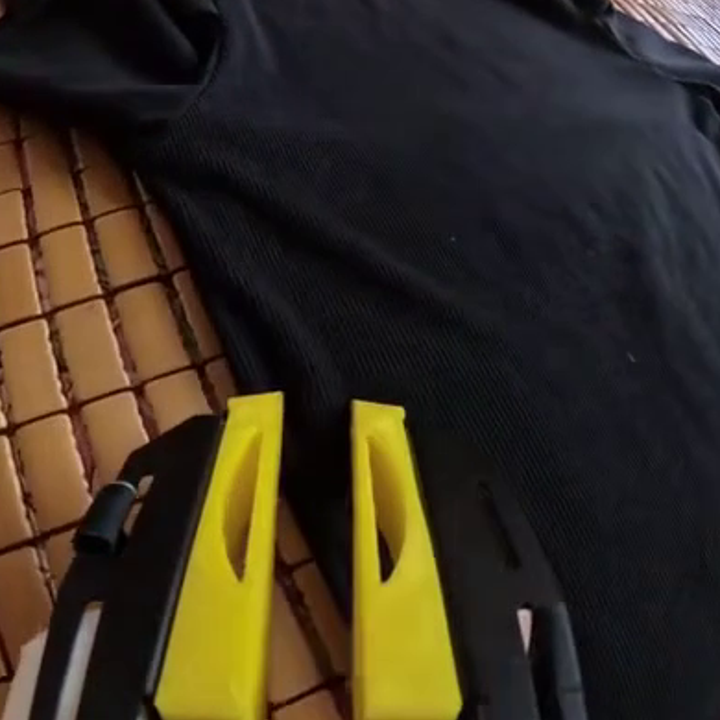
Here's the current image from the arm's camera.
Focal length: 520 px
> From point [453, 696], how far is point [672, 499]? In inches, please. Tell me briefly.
Going straight from point [453, 696] to point [672, 499] covers 8.6 inches.
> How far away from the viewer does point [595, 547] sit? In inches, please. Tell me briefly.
The camera is separated from point [595, 547] by 8.1 inches.
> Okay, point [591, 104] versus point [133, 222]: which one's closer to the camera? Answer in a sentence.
Of the two, point [591, 104] and point [133, 222], the one nearest the camera is point [133, 222].
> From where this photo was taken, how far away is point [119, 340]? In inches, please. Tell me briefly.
Point [119, 340] is at a depth of 8.1 inches.
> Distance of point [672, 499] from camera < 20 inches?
yes
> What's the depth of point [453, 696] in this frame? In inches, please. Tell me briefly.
Point [453, 696] has a depth from the camera of 2.4 inches.
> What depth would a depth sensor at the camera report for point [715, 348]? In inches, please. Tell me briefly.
By my estimate, point [715, 348] is 10.7 inches from the camera.
